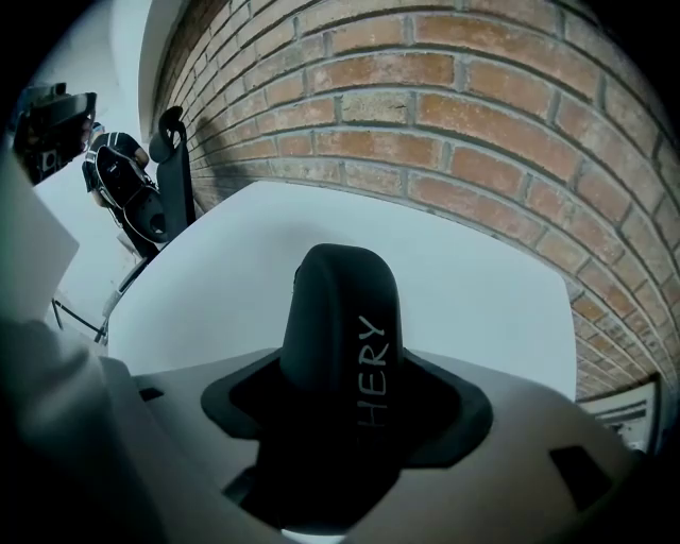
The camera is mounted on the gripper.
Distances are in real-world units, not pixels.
Query: How far is point (x=326, y=169) located from point (x=463, y=347)? Say it as you would aloud.
Result: Thirty-eight centimetres
Query: In three-dimensional space, how far apart are point (x=436, y=168) and point (x=294, y=215)? Say it as you would aloud.
Result: Twenty-six centimetres
Query: Where along the depth axis is point (x=470, y=286), counting from the camera? Say it as you would aloud.
Result: Seventeen centimetres
Query: From this vantage point, how far off is point (x=194, y=318)? Say it as you would aloud.
Result: Seventeen centimetres
Query: Please compute the straight-line distance between point (x=194, y=318) and point (x=470, y=286). Say it as you would aloud.
Result: Thirty-seven centimetres
